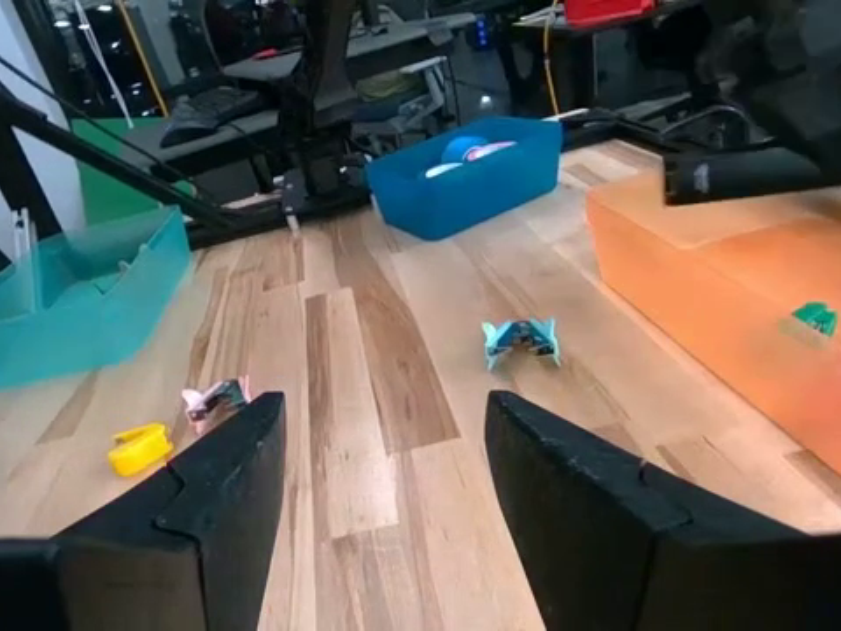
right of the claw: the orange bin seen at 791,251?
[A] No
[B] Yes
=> B
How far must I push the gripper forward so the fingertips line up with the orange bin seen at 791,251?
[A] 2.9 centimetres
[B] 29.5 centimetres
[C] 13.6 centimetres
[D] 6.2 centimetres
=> B
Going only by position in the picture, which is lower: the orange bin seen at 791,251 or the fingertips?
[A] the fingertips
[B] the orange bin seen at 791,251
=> A
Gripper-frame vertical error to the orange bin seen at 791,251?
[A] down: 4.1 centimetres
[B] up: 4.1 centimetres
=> A
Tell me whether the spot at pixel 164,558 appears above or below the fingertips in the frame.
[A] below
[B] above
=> A
